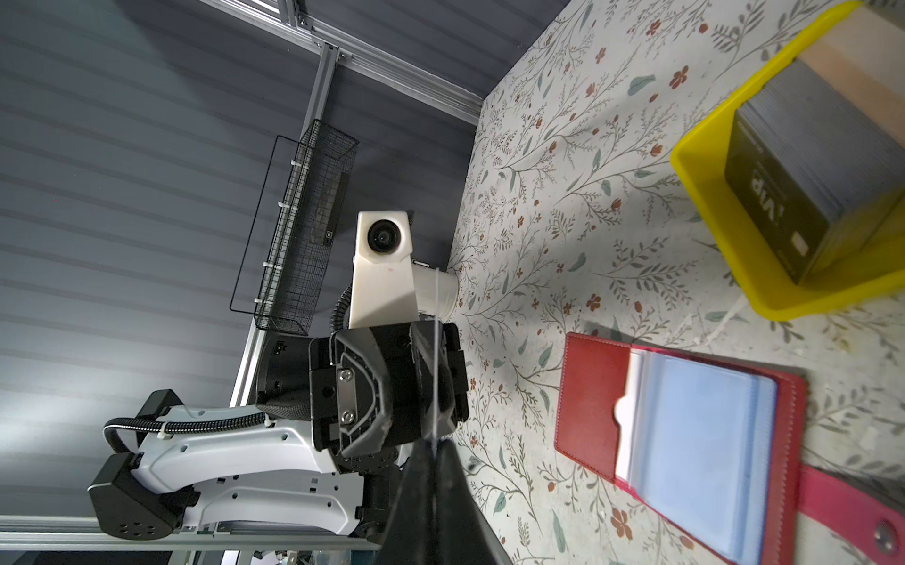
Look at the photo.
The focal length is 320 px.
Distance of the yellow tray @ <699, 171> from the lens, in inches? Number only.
8.5
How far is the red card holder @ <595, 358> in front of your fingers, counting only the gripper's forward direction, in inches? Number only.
6.2
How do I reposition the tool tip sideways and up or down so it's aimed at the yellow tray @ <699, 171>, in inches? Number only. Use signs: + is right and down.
[6.9, -2.0]
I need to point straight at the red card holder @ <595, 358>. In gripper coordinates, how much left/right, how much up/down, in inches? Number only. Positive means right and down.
[5.3, 3.7]
